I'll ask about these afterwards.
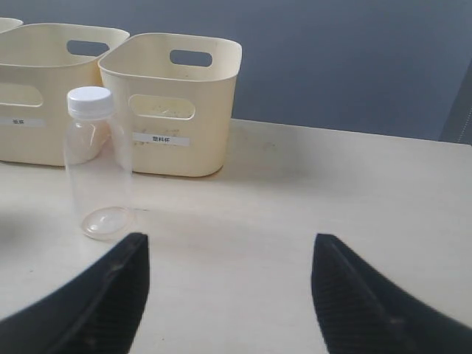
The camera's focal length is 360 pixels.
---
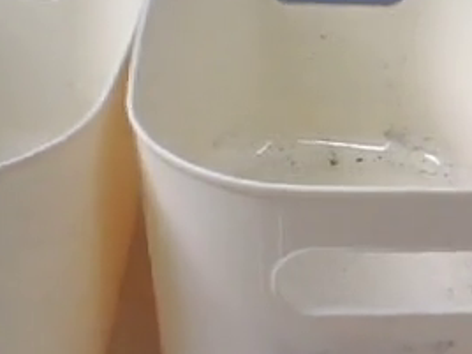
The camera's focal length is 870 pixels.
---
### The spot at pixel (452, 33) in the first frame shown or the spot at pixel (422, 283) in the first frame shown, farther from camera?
The spot at pixel (452, 33) in the first frame shown is further.

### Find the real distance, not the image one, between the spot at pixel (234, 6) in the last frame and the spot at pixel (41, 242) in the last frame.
roughly 21.9 cm

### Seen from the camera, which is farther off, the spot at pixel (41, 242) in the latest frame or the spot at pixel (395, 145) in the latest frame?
That's the spot at pixel (395, 145) in the latest frame.

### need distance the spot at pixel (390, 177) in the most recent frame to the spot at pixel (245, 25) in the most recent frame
Around 11.9 cm.

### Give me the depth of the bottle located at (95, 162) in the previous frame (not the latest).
It's roughly 33.8 cm from the lens.

